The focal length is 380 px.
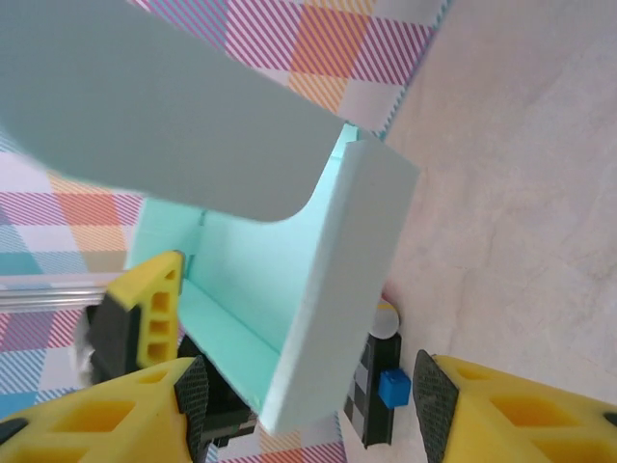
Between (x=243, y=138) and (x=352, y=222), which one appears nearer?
(x=243, y=138)

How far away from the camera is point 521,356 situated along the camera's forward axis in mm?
348

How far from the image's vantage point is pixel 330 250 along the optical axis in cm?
11.9

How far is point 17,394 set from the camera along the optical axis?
75.2 cm

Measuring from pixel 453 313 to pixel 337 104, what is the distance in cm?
34.1

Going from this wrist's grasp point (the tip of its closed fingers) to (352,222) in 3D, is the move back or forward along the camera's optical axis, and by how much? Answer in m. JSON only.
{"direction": "forward", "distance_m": 0.029}

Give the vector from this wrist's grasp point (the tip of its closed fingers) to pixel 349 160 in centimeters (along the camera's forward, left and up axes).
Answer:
(2.4, -1.2, 5.7)

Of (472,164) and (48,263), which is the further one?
(48,263)

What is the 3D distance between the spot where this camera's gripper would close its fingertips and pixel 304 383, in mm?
40

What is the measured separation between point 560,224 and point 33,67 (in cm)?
35.8

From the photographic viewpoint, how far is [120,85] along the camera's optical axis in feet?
0.227

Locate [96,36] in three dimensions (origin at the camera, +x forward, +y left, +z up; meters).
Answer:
(0.065, 0.036, 0.034)

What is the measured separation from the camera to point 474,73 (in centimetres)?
40.7

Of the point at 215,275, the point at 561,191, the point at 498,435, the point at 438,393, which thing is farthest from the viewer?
the point at 561,191

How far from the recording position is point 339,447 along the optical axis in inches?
32.20

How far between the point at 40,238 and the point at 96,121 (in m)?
0.796

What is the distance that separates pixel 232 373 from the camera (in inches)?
6.21

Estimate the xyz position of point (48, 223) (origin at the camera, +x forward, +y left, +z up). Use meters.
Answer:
(0.684, 0.465, 0.017)

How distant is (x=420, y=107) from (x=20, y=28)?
50.9 cm

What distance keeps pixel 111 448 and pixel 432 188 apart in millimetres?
477

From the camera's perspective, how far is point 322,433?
82.7 centimetres

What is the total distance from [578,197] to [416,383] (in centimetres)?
28.6

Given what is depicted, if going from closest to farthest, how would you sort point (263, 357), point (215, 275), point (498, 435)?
point (498, 435)
point (263, 357)
point (215, 275)

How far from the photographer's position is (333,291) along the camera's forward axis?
12.5cm

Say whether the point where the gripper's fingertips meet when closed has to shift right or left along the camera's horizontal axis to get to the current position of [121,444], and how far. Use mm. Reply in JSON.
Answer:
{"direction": "left", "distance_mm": 28}

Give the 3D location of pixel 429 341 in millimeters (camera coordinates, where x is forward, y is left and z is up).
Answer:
(486, -162, -140)

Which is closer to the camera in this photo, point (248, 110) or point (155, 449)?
point (155, 449)
